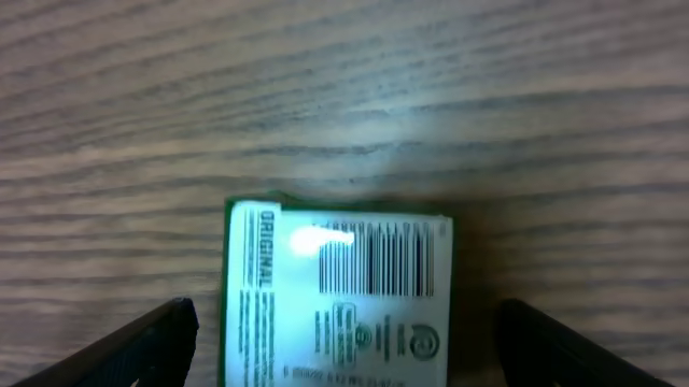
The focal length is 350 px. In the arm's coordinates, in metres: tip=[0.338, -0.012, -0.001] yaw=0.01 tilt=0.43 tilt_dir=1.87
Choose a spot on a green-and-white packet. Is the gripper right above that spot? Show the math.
Green-and-white packet: at (336, 301)
Spot straight below the gripper: (340, 319)
Offset right in the picture ≈ 0.002 m
Offset up in the picture ≈ 0.011 m
Picture right, in the arm's axes = (cos(yaw), sin(yaw)) = (cos(0.01), sin(0.01)) = (1.000, 0.010)
Picture up, in the arm's axes = (-sin(yaw), cos(yaw)) = (-0.010, 1.000)
Move = offset right × picture right + offset up × picture up = 0.002 × (1.000, 0.010) + 0.011 × (-0.010, 1.000) = (0.002, 0.011) m
Goal = tip + move = (0.338, -0.012) + (0.002, 0.011) = (0.340, -0.001) m
Distance to move = √(0.002² + 0.011²) = 0.011 m
Lined up (within 0.02 m)? 0.011 < 0.02, so yes
